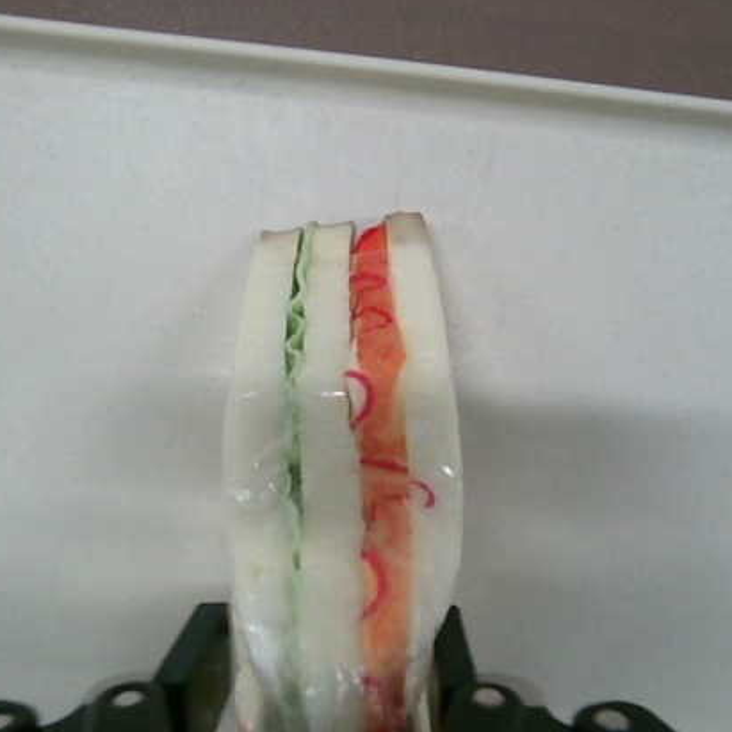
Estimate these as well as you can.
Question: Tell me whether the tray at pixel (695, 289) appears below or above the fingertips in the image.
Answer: above

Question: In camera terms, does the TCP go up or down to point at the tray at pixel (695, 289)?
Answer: up

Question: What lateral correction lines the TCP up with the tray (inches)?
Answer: 4.1 inches to the right

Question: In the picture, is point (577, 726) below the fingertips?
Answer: yes

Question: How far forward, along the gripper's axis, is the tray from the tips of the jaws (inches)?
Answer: 2.1 inches

